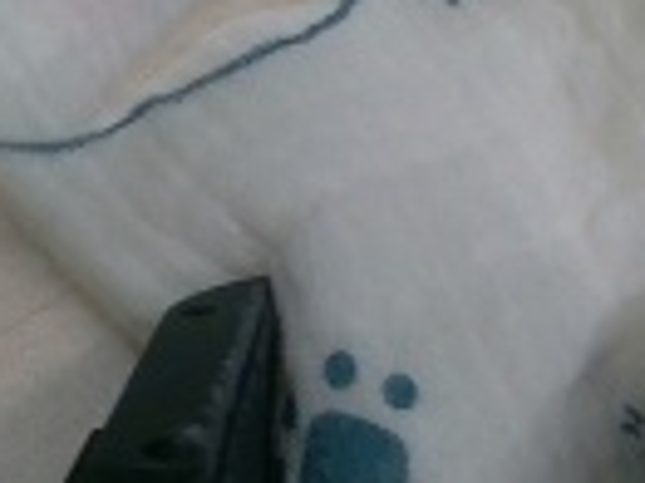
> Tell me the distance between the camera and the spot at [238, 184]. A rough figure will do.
approx. 0.10 m
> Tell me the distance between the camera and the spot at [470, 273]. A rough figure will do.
approx. 0.10 m
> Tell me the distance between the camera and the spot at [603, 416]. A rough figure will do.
approx. 0.09 m
